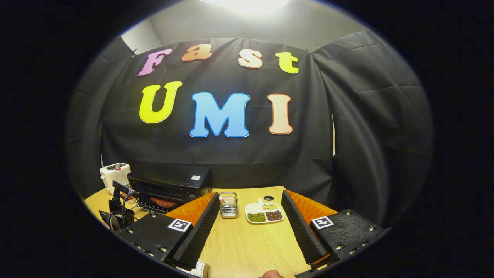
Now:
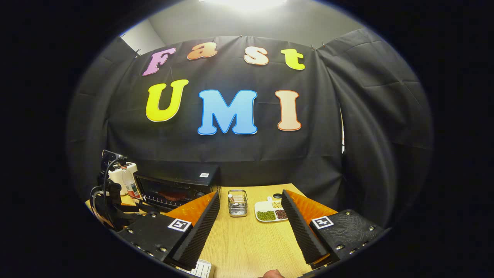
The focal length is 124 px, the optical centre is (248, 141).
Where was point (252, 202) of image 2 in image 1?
[243, 204]
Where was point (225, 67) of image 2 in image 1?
[219, 70]
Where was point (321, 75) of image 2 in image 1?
[314, 79]
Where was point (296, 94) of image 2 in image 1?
[288, 98]
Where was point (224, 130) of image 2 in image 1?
[216, 133]
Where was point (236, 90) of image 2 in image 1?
[228, 93]
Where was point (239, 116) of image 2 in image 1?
[231, 119]
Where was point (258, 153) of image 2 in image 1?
[249, 155]
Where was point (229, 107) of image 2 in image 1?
[221, 110]
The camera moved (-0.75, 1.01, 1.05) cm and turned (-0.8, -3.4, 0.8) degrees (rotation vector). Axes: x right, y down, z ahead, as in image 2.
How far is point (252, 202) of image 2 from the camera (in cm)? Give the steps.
In image 1: (243, 204)
Lens distortion: too large to triangulate
Depth by eye ≈ 49.3 cm
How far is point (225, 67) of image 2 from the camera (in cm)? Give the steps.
In image 1: (219, 70)
Lens distortion: too large to triangulate
Depth by eye ≈ 68.2 cm
